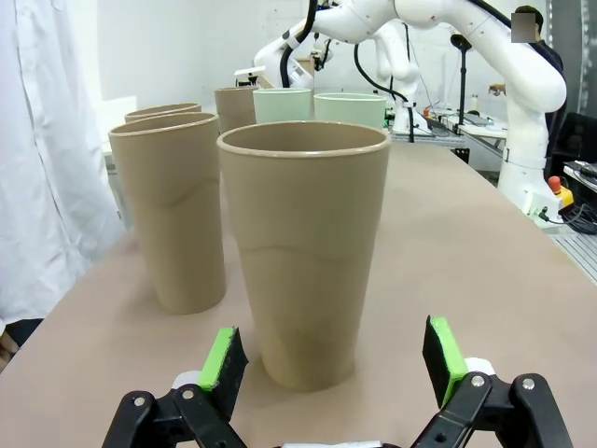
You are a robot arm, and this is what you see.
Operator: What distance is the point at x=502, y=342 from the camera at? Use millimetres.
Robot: Somewhere near 236 millimetres.
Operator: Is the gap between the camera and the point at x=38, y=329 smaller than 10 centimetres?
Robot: no
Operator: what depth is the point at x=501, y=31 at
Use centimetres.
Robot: The point at x=501, y=31 sits about 53.2 centimetres away.
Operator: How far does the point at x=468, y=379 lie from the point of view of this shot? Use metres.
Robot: Around 0.083 metres.
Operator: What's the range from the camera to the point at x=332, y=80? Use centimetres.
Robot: It's roughly 292.4 centimetres from the lens.
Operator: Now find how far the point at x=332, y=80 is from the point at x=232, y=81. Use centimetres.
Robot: My estimate is 102.7 centimetres.
